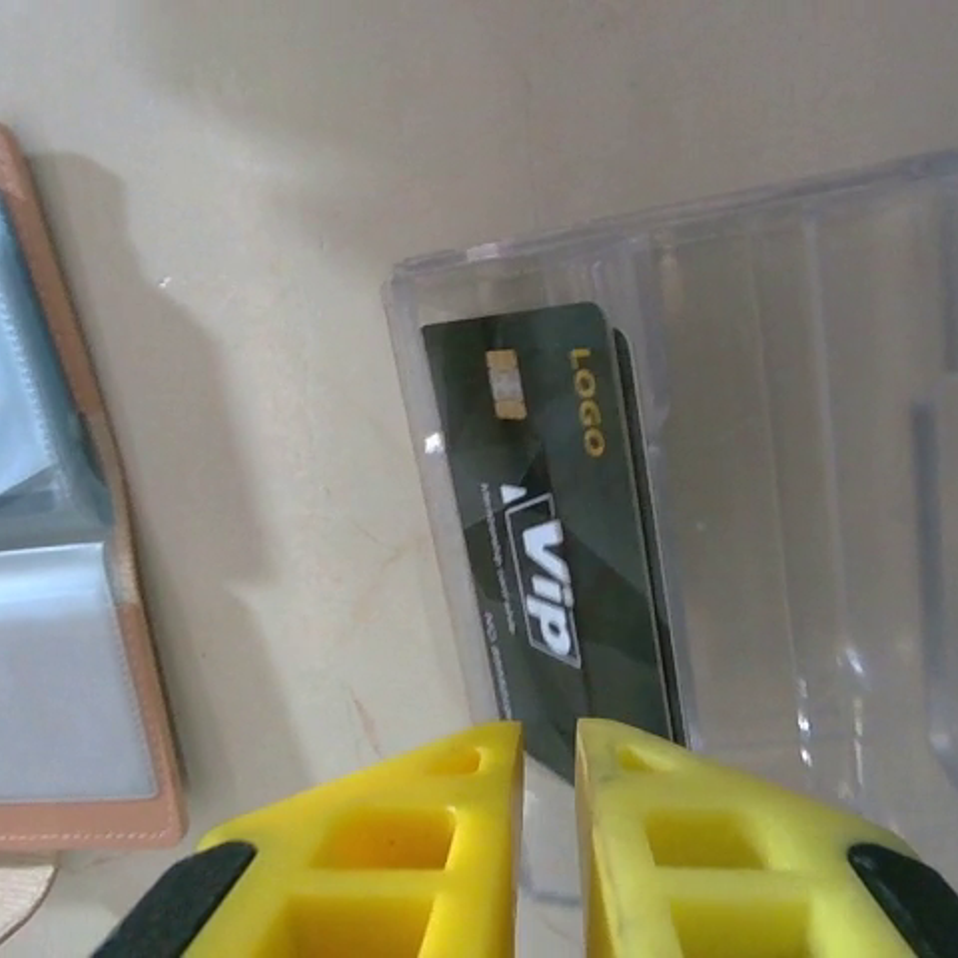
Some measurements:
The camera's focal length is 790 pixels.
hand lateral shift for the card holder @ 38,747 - Left 11.9 cm.
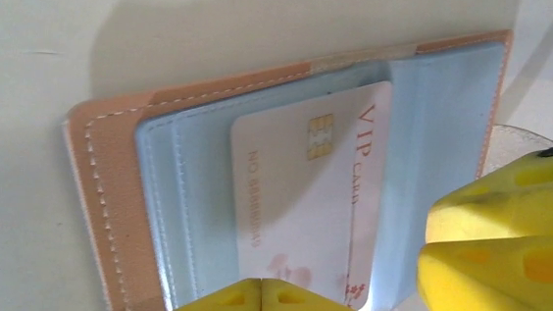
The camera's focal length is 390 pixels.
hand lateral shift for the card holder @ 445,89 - Right 6.0 cm.
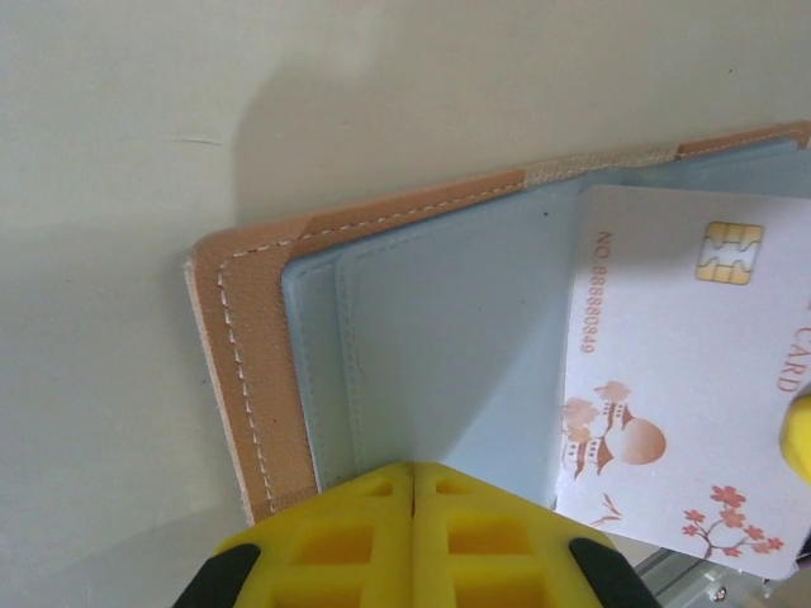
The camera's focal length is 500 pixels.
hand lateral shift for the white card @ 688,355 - Right 5.4 cm.
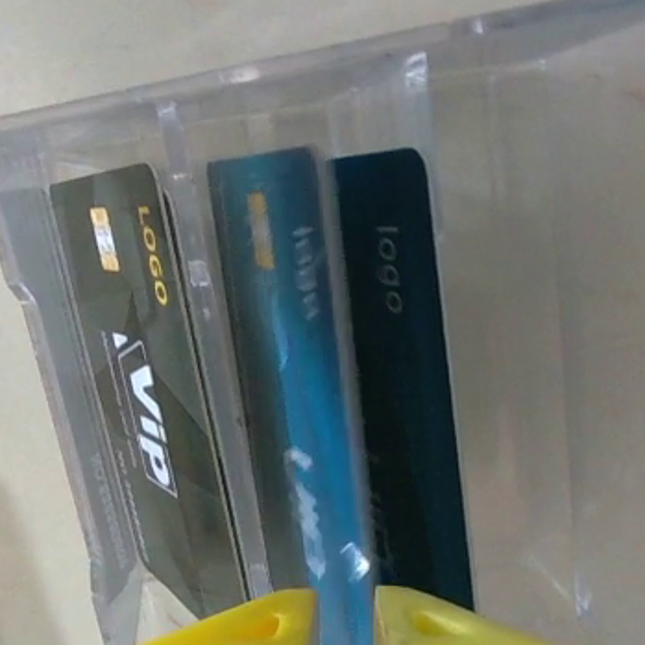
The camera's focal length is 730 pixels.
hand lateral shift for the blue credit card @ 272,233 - Left 1.0 cm.
